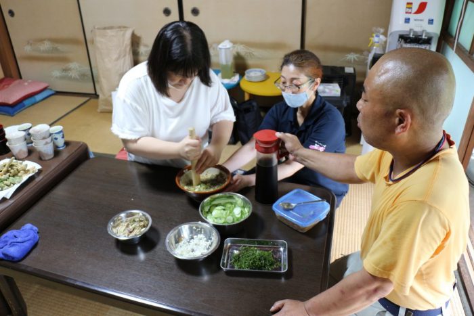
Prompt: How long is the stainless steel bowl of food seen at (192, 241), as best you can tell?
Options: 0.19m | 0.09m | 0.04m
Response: 0.19m

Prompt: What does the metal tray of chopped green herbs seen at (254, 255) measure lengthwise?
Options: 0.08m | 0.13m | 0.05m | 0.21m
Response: 0.21m

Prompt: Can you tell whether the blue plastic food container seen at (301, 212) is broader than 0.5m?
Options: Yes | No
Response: No

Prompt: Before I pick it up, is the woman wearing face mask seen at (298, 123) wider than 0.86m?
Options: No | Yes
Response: No

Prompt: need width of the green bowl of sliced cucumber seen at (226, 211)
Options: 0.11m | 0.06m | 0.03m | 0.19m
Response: 0.19m

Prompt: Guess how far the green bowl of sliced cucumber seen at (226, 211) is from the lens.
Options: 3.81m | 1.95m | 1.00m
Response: 1.95m

